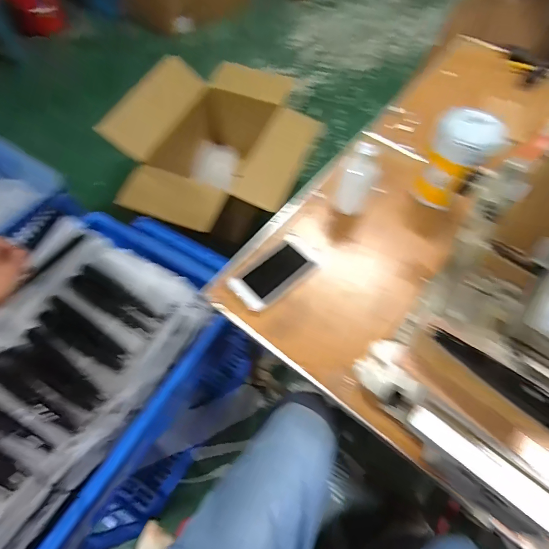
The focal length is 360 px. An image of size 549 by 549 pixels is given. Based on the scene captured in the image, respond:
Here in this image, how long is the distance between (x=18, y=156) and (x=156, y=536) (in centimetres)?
103.4

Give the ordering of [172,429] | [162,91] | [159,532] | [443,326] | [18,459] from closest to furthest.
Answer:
[443,326], [18,459], [159,532], [172,429], [162,91]

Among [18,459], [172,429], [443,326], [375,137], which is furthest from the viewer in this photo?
[172,429]

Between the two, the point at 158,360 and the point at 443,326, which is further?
the point at 158,360

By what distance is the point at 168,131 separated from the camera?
138.7cm

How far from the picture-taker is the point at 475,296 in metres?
0.46

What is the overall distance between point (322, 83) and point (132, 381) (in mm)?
2001

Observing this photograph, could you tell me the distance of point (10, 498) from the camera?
17.64 inches

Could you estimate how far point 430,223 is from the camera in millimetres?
737

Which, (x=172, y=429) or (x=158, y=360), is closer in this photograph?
(x=158, y=360)

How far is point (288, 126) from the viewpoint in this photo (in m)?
1.39

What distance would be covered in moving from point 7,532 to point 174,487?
2.060 ft

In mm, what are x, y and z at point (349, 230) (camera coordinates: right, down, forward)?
(152, -90, 725)

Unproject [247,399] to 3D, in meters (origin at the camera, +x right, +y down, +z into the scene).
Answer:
(-0.083, 0.390, 1.113)

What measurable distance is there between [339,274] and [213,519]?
0.41 metres

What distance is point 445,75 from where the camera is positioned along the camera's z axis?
34.66 inches

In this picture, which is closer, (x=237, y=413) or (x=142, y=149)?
(x=237, y=413)

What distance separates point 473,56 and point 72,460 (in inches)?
47.04

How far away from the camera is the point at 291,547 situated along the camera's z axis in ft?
1.59

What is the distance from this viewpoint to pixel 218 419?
1.11 metres

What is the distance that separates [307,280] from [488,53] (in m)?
0.82

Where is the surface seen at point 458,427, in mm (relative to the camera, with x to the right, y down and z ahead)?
(165, 138, 321)

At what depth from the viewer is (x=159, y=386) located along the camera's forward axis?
2.047 ft
